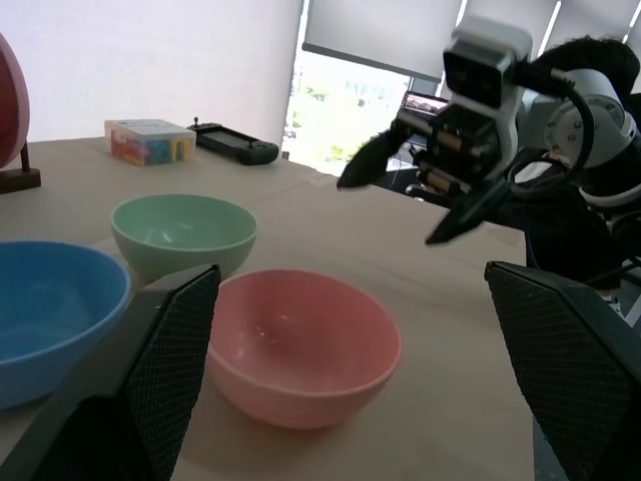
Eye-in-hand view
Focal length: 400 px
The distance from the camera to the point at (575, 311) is 6.8 centimetres.
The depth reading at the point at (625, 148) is 31.5 centimetres.
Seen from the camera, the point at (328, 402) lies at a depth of 20.3 centimetres.
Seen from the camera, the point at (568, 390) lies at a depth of 6.9 centimetres.
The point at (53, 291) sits 27.8 centimetres from the camera.
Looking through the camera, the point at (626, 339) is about 6.2 centimetres away.
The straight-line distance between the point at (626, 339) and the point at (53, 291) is 32.1 centimetres.
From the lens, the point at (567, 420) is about 7.0 centimetres away.
